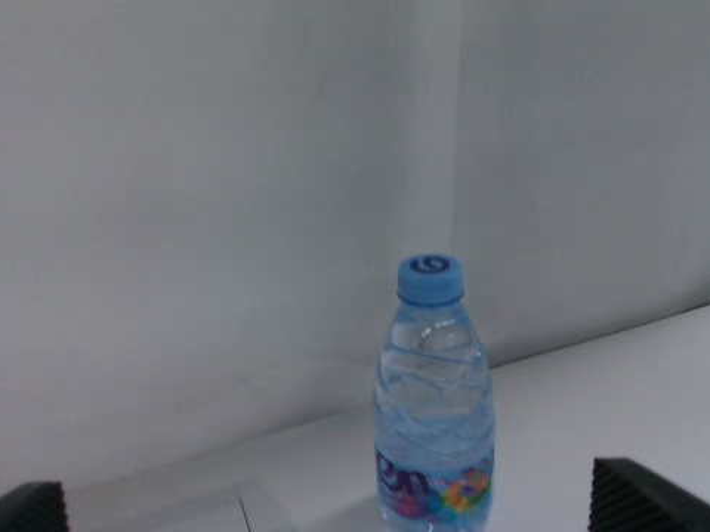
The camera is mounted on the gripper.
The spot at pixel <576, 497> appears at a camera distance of 40 cm.
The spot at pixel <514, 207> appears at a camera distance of 47 cm.
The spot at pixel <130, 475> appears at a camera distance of 44 cm.
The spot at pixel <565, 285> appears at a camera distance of 52 cm.
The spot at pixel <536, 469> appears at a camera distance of 42 cm.
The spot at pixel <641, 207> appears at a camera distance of 52 cm.
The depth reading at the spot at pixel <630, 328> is 55 cm.
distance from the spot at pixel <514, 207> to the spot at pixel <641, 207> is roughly 12 cm
